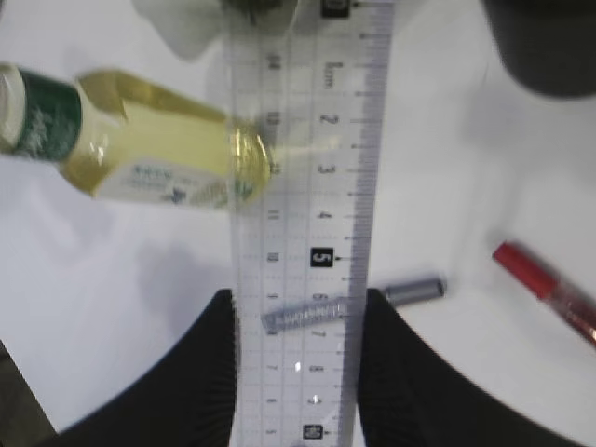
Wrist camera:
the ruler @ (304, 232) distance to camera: 4 in
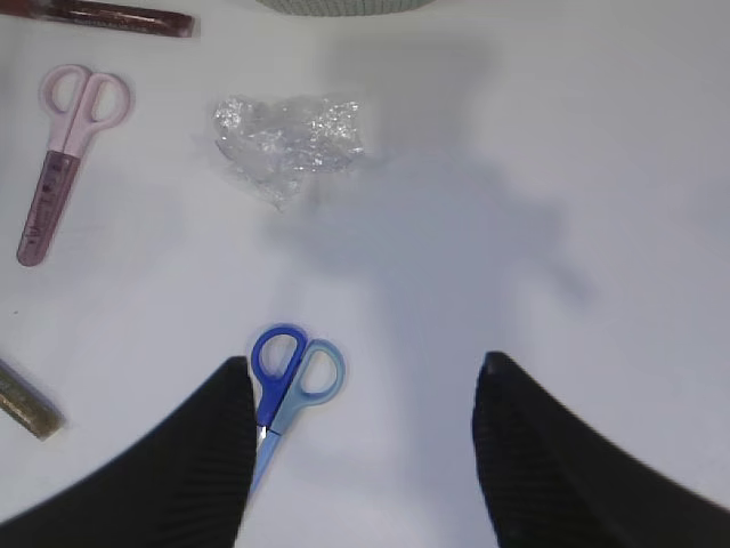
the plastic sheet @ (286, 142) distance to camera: 13 in
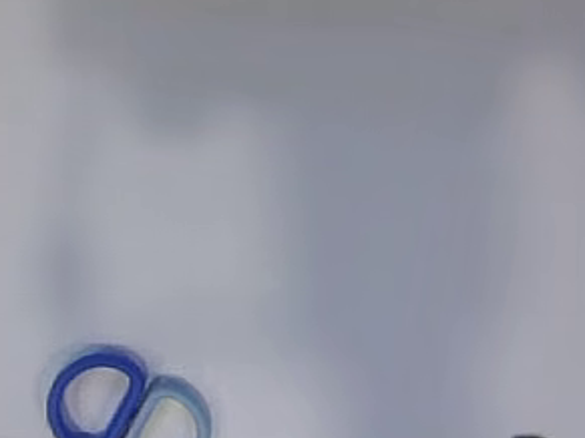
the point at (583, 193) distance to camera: 12 in
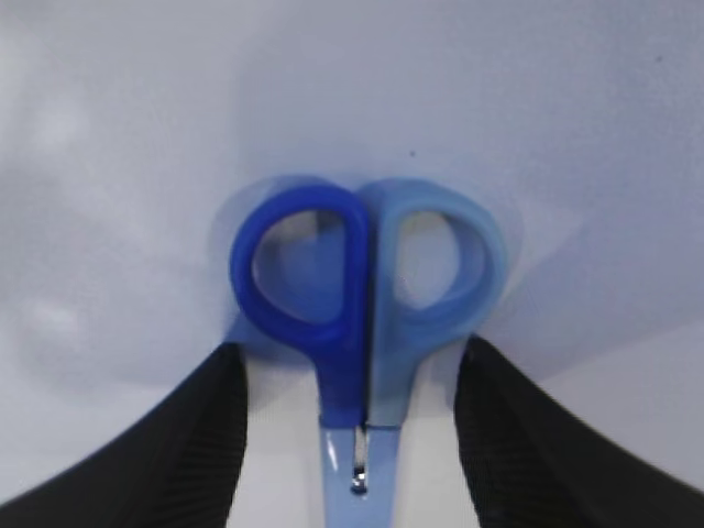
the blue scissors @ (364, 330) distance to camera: 4 in
